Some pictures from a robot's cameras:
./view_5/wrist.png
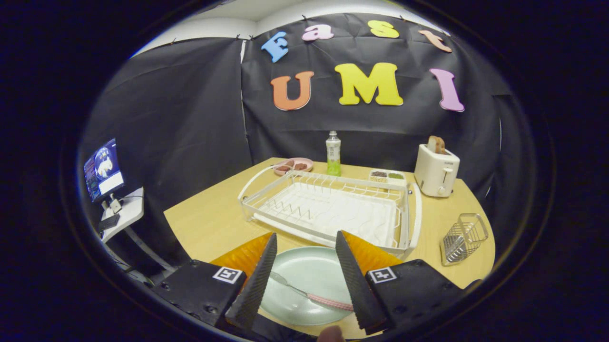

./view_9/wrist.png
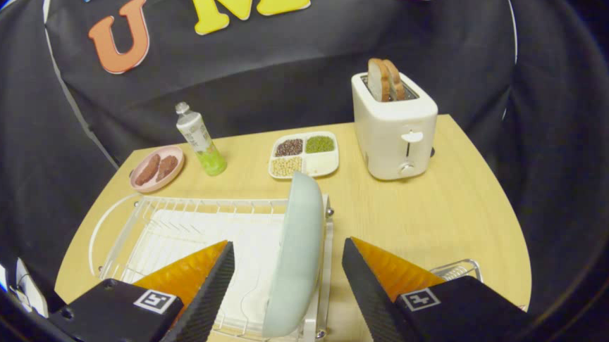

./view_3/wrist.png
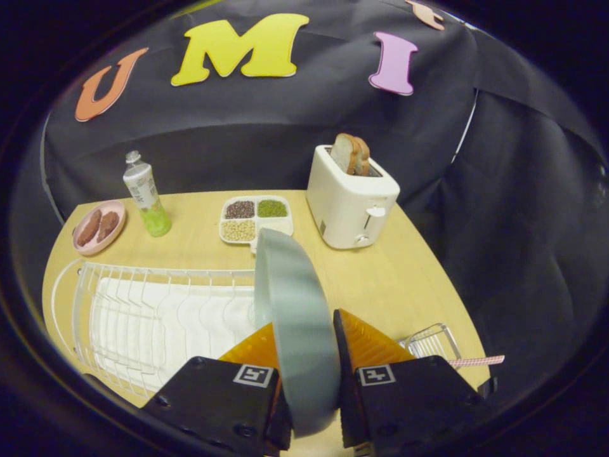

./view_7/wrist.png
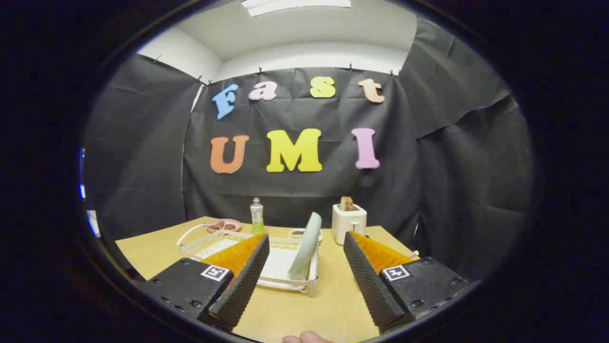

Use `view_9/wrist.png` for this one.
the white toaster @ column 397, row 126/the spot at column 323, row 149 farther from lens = the spot at column 323, row 149
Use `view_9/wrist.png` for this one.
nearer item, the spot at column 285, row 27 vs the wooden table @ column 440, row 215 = the wooden table @ column 440, row 215
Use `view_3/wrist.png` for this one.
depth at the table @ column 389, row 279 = 38.2 centimeters
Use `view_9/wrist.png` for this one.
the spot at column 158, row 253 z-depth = 36.1 centimeters
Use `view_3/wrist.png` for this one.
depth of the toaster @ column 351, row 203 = 34.2 centimeters
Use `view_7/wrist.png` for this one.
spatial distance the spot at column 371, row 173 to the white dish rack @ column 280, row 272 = 75.9 centimeters
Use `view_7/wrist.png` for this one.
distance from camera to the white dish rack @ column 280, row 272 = 34.5 centimeters
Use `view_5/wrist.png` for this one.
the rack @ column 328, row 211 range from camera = 42.2 centimeters
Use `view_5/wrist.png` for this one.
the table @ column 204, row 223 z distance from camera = 36.0 centimeters
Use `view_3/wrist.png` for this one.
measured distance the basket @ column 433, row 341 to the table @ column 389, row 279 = 18.3 centimeters
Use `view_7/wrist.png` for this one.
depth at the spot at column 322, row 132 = 88.0 centimeters
